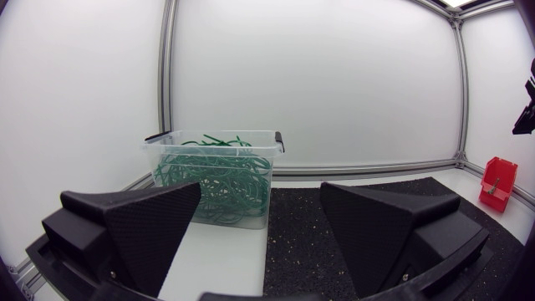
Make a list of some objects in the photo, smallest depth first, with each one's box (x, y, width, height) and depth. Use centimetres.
black mat: [263, 177, 260, 123]; 25.6 cm
clear plastic bin: [144, 130, 140, 99]; 31.8 cm
green cable: [153, 135, 119, 89]; 33.0 cm

